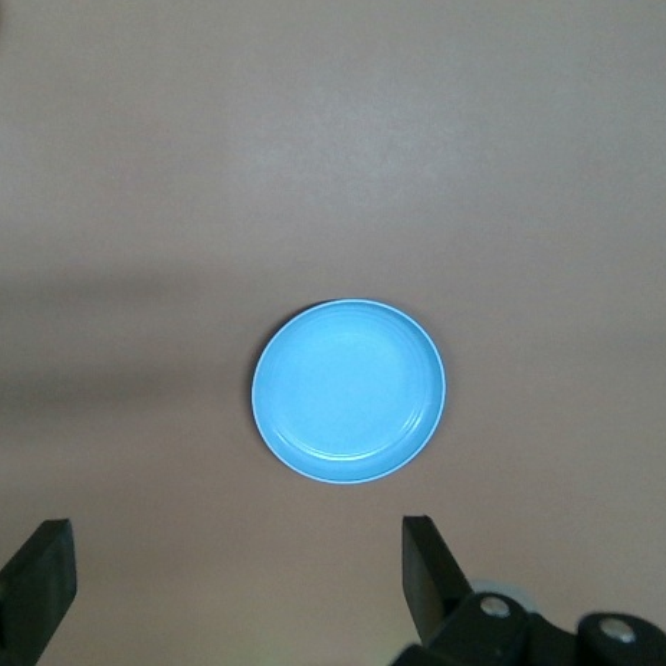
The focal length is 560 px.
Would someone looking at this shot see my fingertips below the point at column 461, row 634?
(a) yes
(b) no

b

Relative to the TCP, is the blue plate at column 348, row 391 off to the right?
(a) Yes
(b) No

a

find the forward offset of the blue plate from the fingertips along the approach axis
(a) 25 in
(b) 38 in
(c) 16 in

c

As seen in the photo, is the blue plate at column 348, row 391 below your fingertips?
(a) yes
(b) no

b

